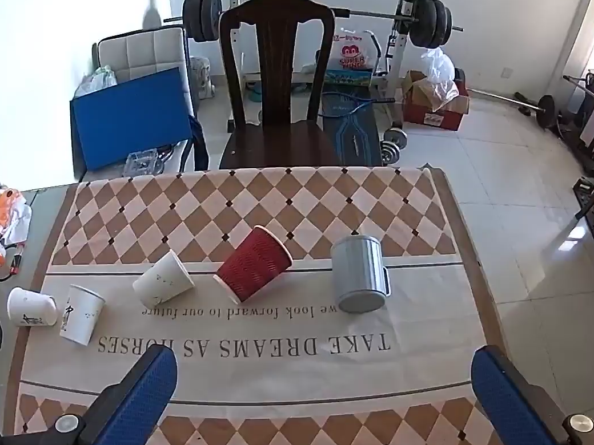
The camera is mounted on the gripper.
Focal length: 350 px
The horizontal direction the grey mug located at (x=360, y=275) must move in the image to reach the white paper cup located at (x=33, y=307) is left.
In this photo, the way the white paper cup located at (x=33, y=307) must go, left or right, to reach the red ribbed cup located at (x=254, y=262) is right.
